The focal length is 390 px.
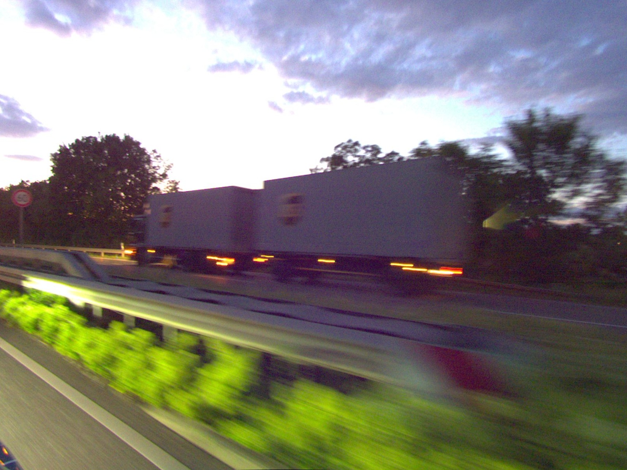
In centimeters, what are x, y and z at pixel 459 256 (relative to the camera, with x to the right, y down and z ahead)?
(385, 55, 1068)

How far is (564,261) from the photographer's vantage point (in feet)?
50.8

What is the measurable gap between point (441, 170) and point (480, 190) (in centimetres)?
195

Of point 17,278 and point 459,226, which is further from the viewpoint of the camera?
point 459,226

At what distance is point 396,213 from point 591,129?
9.62 meters

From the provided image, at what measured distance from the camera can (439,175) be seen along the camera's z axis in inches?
427

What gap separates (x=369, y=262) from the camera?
12.8m

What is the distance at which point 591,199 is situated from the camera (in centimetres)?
1551

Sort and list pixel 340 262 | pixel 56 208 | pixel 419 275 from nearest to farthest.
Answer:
pixel 419 275
pixel 340 262
pixel 56 208

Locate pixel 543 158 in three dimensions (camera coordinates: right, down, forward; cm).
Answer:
(837, -272, 1490)

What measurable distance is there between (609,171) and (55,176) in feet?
148

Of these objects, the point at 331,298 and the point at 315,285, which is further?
the point at 315,285

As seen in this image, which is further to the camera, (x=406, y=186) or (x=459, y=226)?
(x=406, y=186)

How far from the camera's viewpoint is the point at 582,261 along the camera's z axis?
598 inches

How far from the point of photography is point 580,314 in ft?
30.8

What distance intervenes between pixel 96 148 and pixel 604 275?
42.6 meters

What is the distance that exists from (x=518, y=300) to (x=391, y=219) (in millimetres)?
4219

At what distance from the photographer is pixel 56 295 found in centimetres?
661

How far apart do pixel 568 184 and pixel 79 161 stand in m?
39.4

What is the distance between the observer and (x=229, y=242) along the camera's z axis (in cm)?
1669

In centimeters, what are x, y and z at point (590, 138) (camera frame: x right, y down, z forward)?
(1058, -358, 1573)

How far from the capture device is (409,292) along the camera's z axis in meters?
13.1

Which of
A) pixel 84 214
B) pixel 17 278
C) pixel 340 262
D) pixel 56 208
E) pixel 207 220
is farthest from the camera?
pixel 56 208
